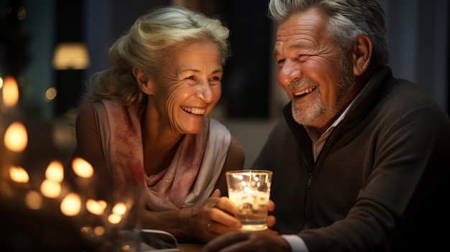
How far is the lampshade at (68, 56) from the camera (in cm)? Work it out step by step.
Edge pixels: (52, 57), (89, 57)
Physical span ≈ 38.6 cm
Apparent span = 89 − 52 = 37 px
Focal length ≈ 570 px
Distance = focal length × physical span / apparent span = 570 × 38.6 / 37 = 594.6 cm
